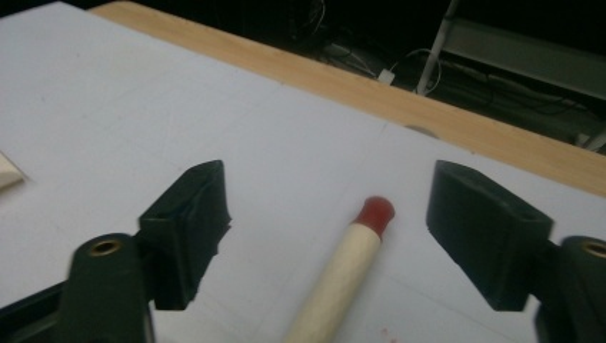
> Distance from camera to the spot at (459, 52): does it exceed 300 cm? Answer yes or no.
No.
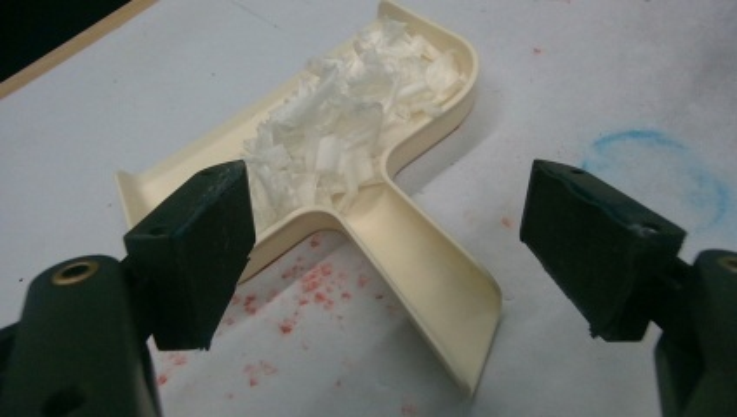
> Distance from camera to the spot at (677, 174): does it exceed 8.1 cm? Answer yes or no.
Yes.
